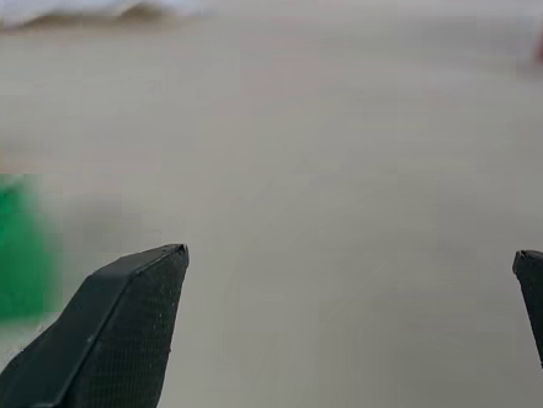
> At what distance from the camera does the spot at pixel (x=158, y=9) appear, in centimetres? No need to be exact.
about 38 cm
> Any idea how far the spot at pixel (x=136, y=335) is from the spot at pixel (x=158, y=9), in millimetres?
about 354 mm
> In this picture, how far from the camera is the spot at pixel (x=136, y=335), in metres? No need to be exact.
about 0.07 m
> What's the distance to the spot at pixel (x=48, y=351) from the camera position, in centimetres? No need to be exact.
about 6 cm
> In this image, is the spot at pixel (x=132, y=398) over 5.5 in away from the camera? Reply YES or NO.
NO
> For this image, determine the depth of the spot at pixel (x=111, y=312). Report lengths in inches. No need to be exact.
about 3 in
